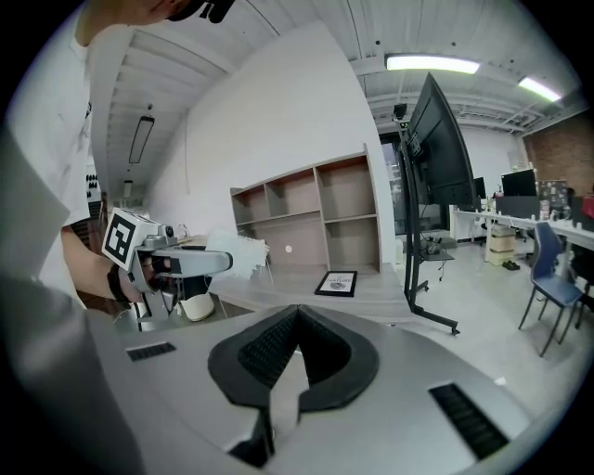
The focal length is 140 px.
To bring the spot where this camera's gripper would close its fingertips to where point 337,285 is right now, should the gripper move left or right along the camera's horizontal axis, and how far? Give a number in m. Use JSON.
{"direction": "right", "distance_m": 0.167}

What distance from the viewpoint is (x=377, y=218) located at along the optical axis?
0.559 m

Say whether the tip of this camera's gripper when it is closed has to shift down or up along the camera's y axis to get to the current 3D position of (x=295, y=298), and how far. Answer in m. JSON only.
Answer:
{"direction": "down", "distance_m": 0.199}

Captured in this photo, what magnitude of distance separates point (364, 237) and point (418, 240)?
0.572m

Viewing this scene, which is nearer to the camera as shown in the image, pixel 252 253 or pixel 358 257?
pixel 252 253

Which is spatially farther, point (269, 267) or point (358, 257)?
point (269, 267)

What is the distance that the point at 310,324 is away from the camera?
0.087 meters

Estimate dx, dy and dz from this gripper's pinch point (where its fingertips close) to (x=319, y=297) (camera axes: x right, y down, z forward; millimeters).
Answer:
(85, 185, 397)

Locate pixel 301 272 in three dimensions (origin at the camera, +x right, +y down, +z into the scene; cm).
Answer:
(1.1, 21.5, 78.6)

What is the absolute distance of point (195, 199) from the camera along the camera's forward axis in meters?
1.358

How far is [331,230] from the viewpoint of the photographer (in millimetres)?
781

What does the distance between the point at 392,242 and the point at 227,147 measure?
4.606ft

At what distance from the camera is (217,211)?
1201mm

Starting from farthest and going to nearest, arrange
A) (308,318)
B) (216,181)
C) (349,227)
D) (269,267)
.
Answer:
(216,181), (269,267), (349,227), (308,318)

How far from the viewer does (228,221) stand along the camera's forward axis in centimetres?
114.9

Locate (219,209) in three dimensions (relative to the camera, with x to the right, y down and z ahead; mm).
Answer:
(-741, -241, 1179)

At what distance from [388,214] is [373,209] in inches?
3.24

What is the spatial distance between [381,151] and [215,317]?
1.720m

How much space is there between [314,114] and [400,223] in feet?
10.876

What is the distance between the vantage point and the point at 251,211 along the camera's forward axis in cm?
101.7

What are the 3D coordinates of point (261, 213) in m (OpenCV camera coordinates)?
(-0.275, -0.154, 0.981)

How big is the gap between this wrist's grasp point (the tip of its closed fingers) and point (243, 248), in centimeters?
11.2

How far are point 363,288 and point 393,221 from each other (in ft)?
1.263

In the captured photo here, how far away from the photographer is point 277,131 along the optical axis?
2.617ft

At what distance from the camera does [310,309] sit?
98 mm

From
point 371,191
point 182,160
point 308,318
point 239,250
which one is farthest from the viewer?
point 182,160
